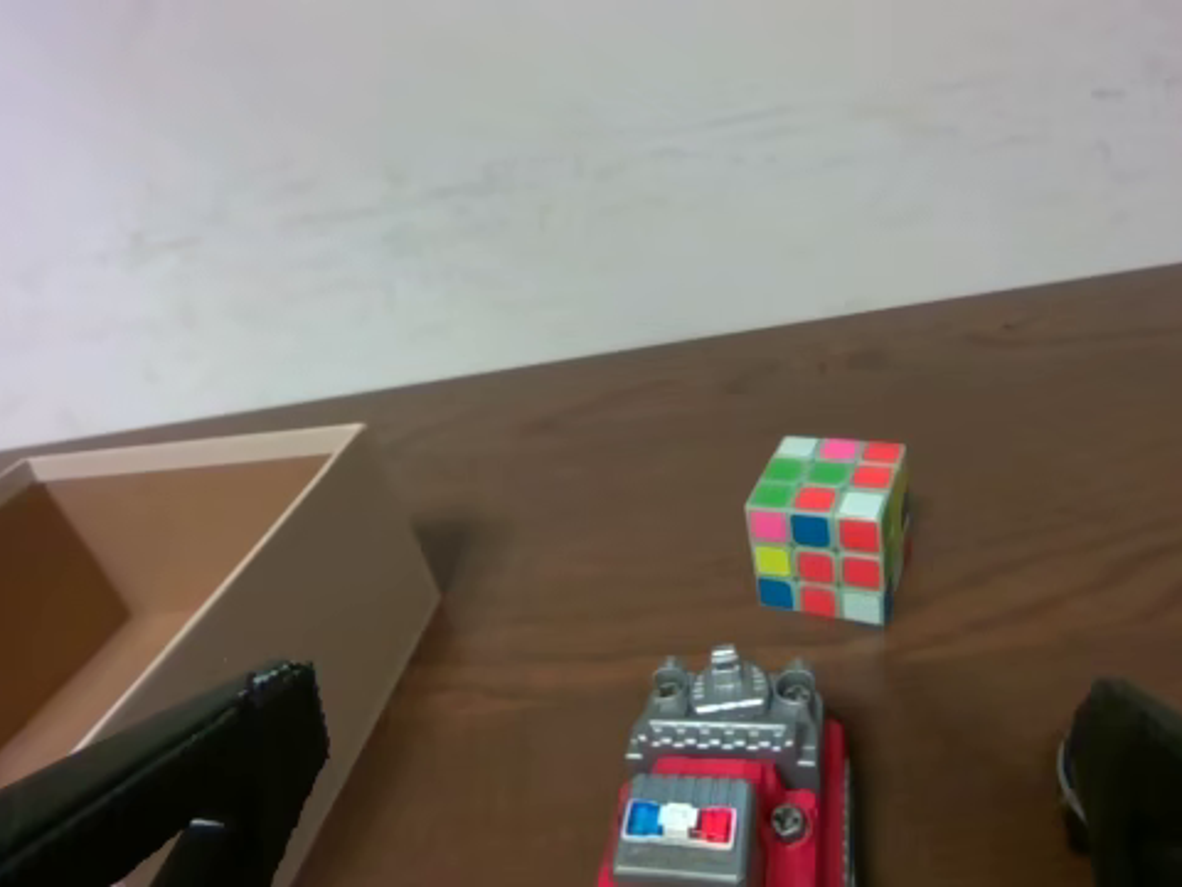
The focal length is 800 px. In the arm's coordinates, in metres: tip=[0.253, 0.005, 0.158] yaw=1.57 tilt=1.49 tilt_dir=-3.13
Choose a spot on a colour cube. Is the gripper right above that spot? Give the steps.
Colour cube: at (831, 503)
Going straight down, the gripper lands: below the image
Offset right in the image ≈ 0.031 m
Offset up in the image ≈ 0.196 m
Image right, in the arm's axes = (cos(yaw), sin(yaw)) = (cos(1.57), sin(1.57)) = (0.001, 1.000)
Image up, in the arm's axes = (-sin(yaw), cos(yaw)) = (-1.000, 0.001)
Move = offset right × image right + offset up × image up = 0.031 × (0.001, 1.000) + 0.196 × (-1.000, 0.001) = (-0.196, 0.031) m
Goal = tip + move = (0.253, 0.005) + (-0.196, 0.031) = (0.057, 0.036) m
Distance to move = √((-0.196)² + 0.031²) = 0.198 m
Lined up (within 0.02 m)? 0.198 ≥ 0.02, so no
